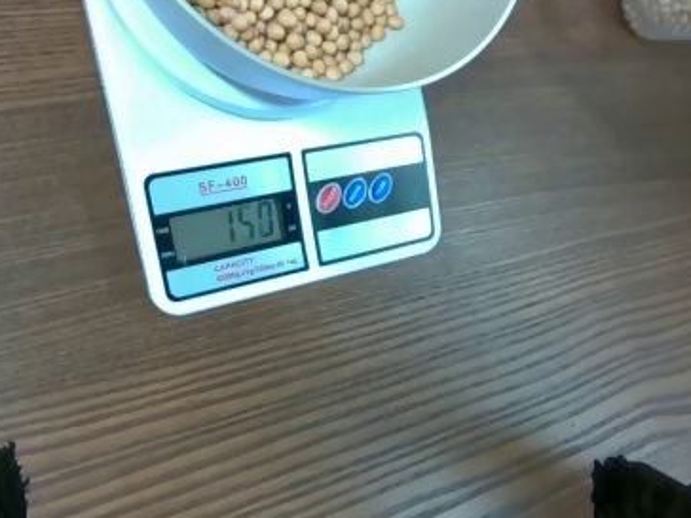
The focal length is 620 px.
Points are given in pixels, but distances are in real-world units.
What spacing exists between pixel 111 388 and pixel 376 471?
143mm

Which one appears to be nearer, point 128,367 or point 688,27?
point 128,367

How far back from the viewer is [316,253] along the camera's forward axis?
294 mm

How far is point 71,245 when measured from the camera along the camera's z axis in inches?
10.26

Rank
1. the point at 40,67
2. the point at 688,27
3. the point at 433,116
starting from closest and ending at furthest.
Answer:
the point at 40,67
the point at 433,116
the point at 688,27

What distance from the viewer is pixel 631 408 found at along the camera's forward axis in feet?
1.330

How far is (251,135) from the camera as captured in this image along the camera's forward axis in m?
0.274

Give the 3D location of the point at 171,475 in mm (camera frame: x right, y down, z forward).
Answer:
(-80, 99, 277)

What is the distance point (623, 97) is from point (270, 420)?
30.6 cm

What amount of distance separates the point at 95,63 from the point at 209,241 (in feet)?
0.305

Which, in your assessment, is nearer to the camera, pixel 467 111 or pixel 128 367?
pixel 128 367

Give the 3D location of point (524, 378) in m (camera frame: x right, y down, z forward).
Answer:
(0.106, 0.071, 0.367)

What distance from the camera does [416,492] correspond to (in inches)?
13.08

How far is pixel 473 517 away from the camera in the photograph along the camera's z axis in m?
0.349

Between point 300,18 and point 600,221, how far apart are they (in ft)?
0.799

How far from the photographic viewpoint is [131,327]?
0.888 ft

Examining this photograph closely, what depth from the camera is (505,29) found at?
367 millimetres

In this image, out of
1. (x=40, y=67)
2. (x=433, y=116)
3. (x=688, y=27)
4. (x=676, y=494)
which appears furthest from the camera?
(x=688, y=27)

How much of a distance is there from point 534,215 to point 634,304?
3.99 inches

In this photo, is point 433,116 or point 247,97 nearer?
point 247,97

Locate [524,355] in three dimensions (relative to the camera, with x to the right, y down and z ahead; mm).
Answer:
(106, 57, 368)

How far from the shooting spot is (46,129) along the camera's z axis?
258mm

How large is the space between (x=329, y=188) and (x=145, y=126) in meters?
0.088
